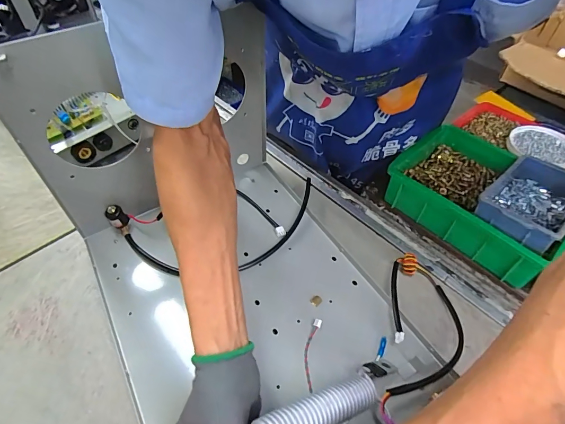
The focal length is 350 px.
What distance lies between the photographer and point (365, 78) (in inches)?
13.30

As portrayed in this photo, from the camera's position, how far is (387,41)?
0.267 meters

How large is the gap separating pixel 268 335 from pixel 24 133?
1.228ft

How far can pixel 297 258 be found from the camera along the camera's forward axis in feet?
1.723

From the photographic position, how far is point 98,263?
499 millimetres

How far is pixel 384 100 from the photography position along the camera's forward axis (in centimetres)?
48.4

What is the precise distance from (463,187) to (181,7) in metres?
0.504

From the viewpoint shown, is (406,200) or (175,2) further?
(406,200)

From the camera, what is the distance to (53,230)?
1.853 ft

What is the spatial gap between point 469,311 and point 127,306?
1.517 ft

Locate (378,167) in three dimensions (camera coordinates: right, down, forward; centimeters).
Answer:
(16.5, -7.9, 61.8)

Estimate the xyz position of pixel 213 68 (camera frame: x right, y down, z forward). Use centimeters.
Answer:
(-6.5, -13.5, 31.8)

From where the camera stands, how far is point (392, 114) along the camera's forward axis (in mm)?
505

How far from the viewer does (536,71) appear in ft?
2.253

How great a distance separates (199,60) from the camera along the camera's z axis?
0.301 metres

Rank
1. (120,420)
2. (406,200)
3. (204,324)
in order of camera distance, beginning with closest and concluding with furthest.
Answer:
(204,324)
(120,420)
(406,200)

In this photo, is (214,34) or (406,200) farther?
(406,200)

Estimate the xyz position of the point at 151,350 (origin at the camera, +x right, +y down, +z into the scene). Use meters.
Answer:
(-0.167, 0.174, 0.444)

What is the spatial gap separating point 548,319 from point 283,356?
0.927 ft

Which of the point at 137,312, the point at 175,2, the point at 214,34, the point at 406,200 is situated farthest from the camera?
the point at 406,200

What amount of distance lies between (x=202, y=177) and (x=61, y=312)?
304mm

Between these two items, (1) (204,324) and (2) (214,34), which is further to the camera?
(1) (204,324)

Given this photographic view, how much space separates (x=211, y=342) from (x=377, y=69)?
0.289 meters
